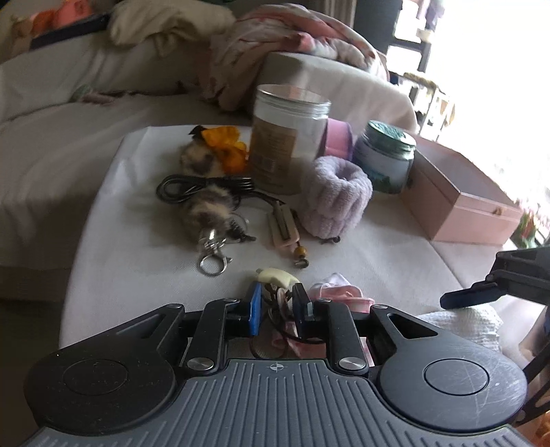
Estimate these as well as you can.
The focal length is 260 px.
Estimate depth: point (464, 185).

The range from the camera to point (464, 185) is 15.5 inches.

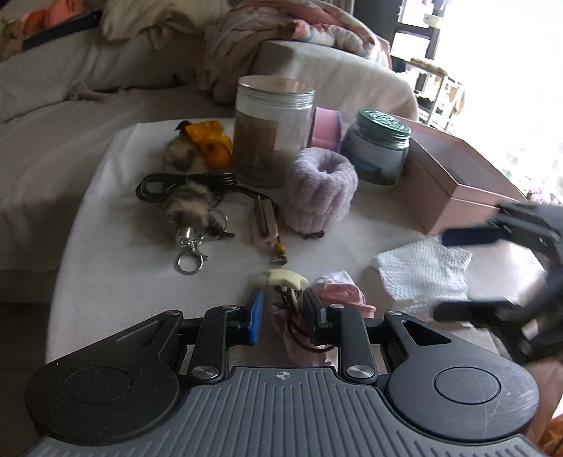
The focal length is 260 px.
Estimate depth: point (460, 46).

The range from the camera to point (460, 46) is 62.6 inches.

